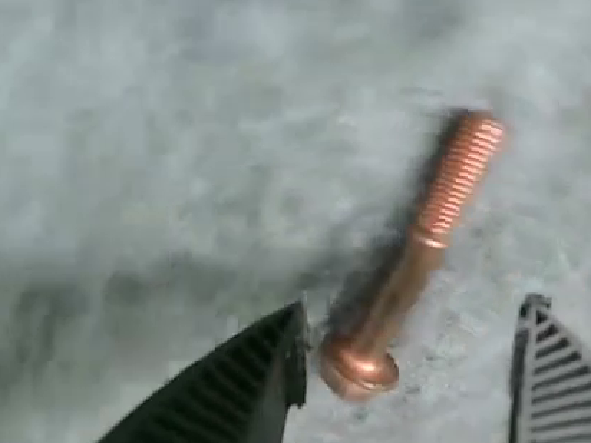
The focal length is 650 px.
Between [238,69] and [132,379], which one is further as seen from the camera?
[132,379]

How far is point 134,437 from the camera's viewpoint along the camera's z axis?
3.70 inches

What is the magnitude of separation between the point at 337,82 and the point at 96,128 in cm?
5.1

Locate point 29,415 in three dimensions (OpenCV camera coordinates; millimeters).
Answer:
(-71, 52, 178)

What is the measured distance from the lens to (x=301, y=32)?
0.129m

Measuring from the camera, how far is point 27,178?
0.468 ft

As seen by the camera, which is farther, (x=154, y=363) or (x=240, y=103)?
(x=154, y=363)

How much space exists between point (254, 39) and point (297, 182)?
33 millimetres

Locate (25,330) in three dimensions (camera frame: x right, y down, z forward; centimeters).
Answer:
(-6.6, 2.7, 16.3)

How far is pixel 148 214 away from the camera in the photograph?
148mm

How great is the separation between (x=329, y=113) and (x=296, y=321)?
4.5 cm

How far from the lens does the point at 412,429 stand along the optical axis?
7.49 inches

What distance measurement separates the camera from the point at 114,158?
0.463 ft

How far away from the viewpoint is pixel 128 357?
0.170m

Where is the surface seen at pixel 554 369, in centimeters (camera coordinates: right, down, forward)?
(4.4, 2.5, 10.9)

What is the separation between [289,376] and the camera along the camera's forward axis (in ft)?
0.410

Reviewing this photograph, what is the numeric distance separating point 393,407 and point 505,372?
0.033 meters

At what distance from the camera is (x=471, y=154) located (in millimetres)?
139

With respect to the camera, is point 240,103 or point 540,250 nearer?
point 240,103

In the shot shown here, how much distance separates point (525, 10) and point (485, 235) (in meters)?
0.054
